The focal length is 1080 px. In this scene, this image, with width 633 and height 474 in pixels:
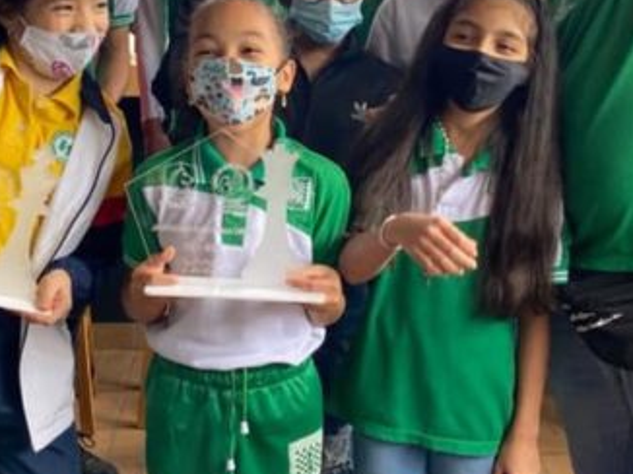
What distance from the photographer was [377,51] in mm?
1967

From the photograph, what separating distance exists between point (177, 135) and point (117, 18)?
44cm

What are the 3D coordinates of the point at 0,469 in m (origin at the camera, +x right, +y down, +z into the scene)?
(-0.49, 0.36, 1.71)

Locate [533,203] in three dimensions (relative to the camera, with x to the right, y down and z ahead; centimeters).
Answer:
(32, -5, 161)

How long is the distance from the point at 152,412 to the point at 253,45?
59 cm

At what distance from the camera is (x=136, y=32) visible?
7.85ft

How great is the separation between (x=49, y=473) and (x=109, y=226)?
0.40 m

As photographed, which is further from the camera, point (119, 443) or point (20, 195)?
point (119, 443)

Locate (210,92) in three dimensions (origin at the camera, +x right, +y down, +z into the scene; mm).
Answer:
(-156, -213, 1579)

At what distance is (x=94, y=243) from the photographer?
5.68ft

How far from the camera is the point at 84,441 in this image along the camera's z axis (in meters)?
3.12

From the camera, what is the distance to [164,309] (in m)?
1.64

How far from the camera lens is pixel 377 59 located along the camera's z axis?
1.94 m

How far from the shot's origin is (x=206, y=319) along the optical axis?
1.64 metres

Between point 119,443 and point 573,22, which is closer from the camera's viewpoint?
point 573,22

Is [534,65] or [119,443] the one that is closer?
[534,65]

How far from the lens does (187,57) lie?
1619mm

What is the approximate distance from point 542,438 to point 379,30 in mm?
1790

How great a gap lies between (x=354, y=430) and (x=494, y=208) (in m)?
0.43

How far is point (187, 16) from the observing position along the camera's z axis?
6.25 ft

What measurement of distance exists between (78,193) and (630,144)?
0.82 meters
